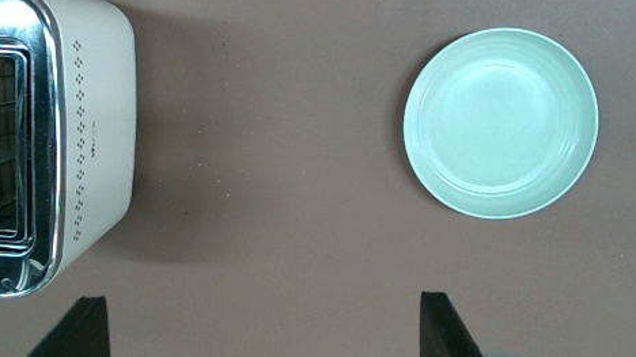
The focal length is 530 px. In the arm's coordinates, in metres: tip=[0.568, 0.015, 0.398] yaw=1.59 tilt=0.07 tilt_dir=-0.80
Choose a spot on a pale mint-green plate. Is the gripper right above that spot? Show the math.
Pale mint-green plate: pixel (503, 105)
Spot straight below the gripper: (309, 115)
Offset right in the image ~ 0.204 m
Offset up in the image ~ 0.009 m
Image right, in the arm's axes = (cos(yaw), sin(yaw)) = (cos(1.59), sin(1.59)) = (-0.019, 1.000)
Image up, in the arm's axes = (-sin(yaw), cos(yaw)) = (-1.000, -0.019)
Move = offset right * image right + offset up * image up = 0.204 * (-0.019, 1.000) + 0.009 * (-1.000, -0.019) = (-0.013, 0.204) m
Goal = tip + move = (0.568, 0.015) + (-0.013, 0.204) = (0.555, 0.219) m
Length of the move = sqrt((-0.013)**2 + 0.204**2) = 0.204 m
Lined up (within 0.02 m)? 0.204 >= 0.02, so no
